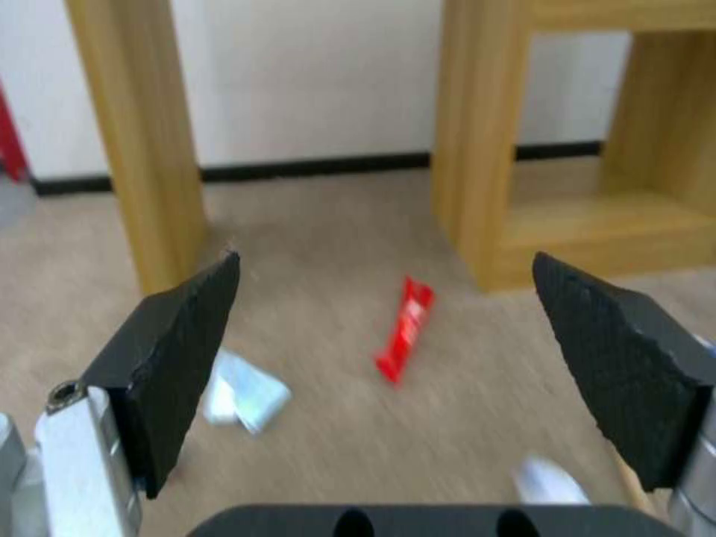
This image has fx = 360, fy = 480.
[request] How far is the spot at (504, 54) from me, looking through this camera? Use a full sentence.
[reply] The range from the camera to the spot at (504, 54) is 65.6 cm.
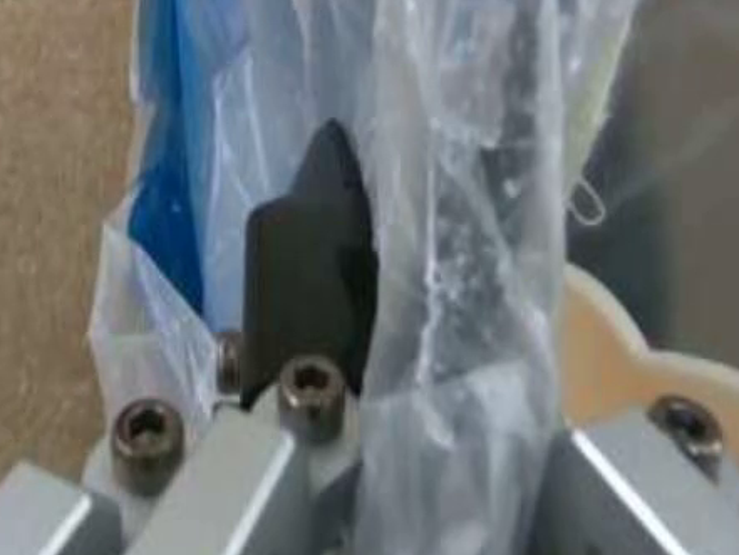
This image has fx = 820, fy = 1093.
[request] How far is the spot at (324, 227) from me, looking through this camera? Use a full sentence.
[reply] The range from the camera to the spot at (324, 227) is 12.2 cm.
